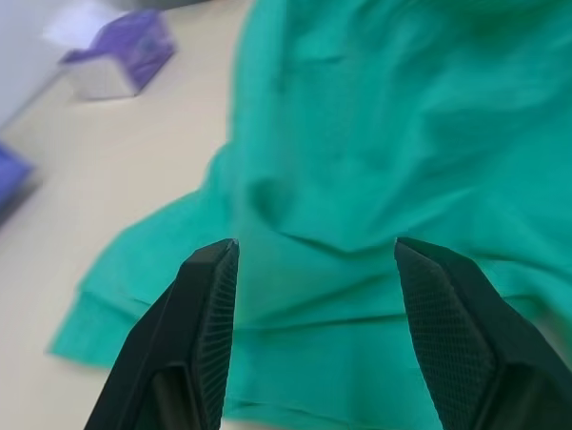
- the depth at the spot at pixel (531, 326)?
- Roughly 62 mm.
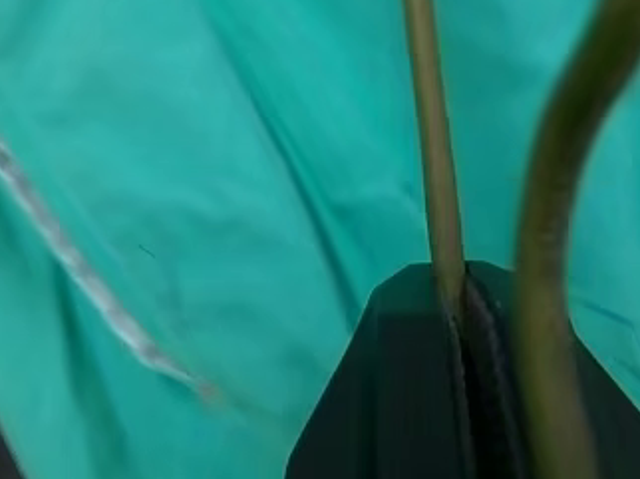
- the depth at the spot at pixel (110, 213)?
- Roughly 157 mm.
